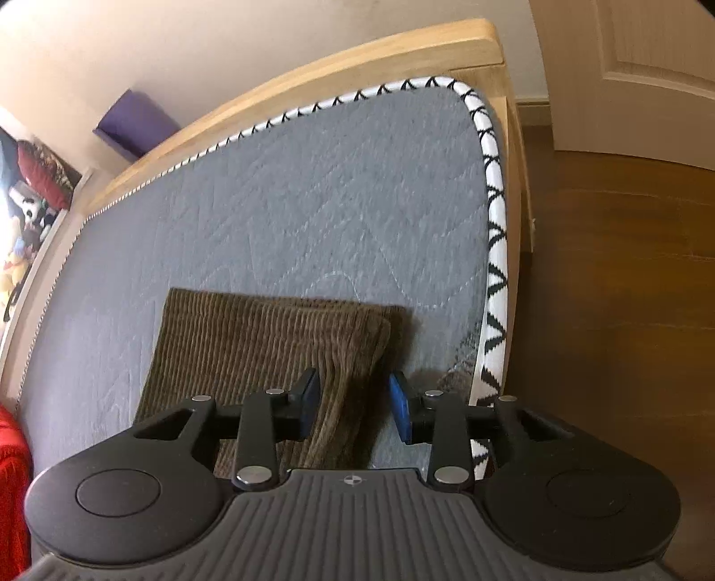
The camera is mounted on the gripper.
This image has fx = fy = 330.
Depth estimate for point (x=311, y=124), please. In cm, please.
approximately 38.7 centimeters
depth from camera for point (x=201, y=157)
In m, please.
approximately 0.545 meters
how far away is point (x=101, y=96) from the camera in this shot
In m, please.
approximately 0.861 meters
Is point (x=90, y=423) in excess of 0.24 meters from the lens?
yes
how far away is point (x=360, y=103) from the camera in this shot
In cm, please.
approximately 35.7 centimeters
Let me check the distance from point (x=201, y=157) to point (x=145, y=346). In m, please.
approximately 0.371 meters
